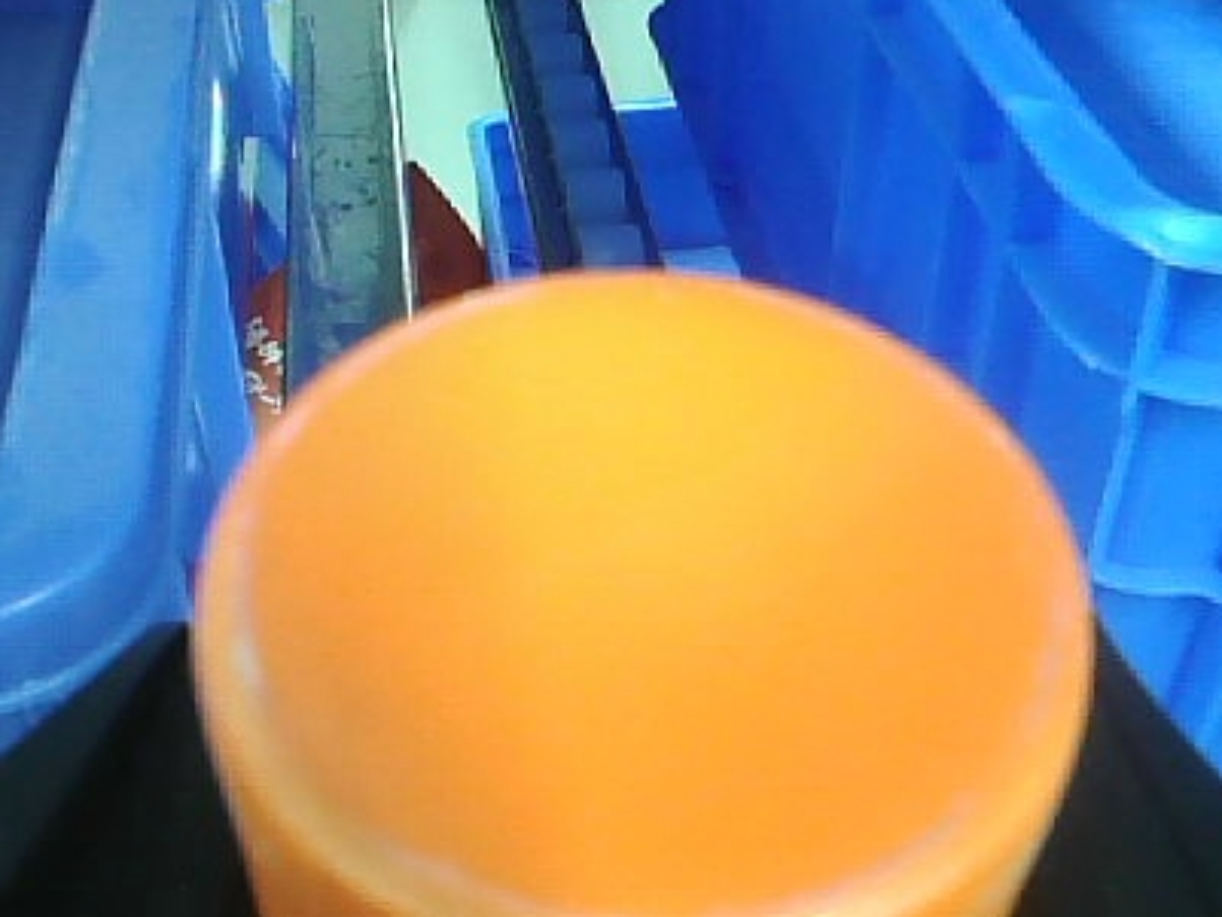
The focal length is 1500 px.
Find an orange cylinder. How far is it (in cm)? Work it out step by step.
Location: (644, 626)
Opposite edges: (199, 679), (1086, 679)
Apparent size = 1086 − 199 = 887 px
Actual size ≈ 4.5 cm
Distance from the camera = focal length × actual size / apparent size = 1500 × 4.5 / 887 = 7.6 cm
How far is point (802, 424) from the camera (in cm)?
8.7
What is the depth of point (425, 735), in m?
0.073
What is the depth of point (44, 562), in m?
0.155
